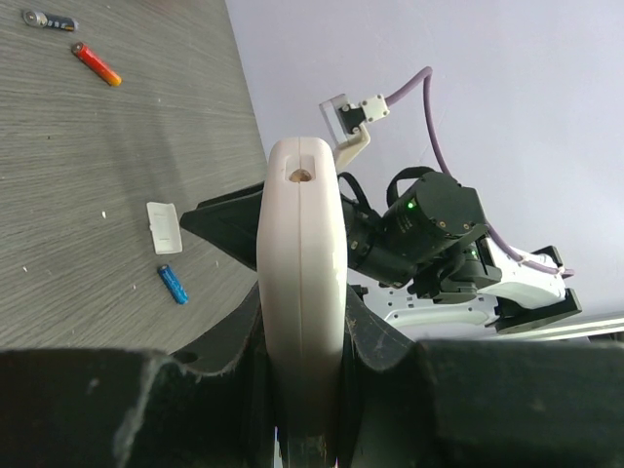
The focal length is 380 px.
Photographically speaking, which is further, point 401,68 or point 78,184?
point 401,68

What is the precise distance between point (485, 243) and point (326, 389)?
35.9 centimetres

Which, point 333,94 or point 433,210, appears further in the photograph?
point 333,94

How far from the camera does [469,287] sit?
360 mm

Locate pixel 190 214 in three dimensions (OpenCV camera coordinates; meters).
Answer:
(-0.100, -0.017, 0.314)

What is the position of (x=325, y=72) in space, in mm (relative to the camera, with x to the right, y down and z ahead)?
(24, -325, 758)

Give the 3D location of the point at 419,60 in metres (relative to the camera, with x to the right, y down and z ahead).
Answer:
(0.205, -0.337, 0.731)

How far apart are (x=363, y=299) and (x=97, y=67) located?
403mm

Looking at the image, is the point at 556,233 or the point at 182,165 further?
the point at 556,233

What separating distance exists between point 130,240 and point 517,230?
74.0 centimetres

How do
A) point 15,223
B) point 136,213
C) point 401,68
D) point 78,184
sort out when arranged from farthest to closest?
point 401,68
point 136,213
point 78,184
point 15,223

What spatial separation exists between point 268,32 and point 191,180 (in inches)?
18.15

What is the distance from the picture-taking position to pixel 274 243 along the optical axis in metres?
0.071

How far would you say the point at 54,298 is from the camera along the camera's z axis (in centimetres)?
23.2

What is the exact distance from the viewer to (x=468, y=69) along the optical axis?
72.3 centimetres

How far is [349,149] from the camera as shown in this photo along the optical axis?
1.032ft

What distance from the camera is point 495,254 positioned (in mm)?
399

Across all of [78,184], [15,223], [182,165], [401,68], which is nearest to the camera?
[15,223]

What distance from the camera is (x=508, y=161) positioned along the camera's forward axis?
0.752m

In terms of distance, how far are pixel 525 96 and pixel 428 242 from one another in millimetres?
597

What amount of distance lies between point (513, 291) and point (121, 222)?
0.420 m

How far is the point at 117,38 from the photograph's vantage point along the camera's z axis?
35.1 centimetres

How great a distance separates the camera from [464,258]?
1.139ft
